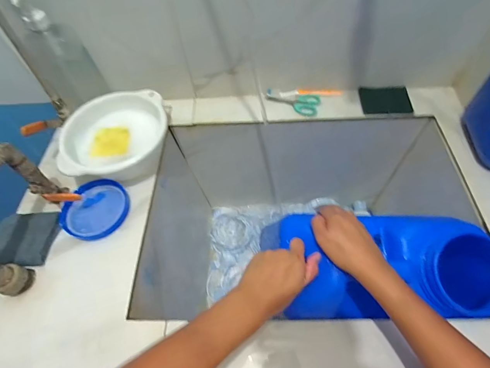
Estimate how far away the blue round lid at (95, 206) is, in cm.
55.1
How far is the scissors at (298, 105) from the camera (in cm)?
65.7
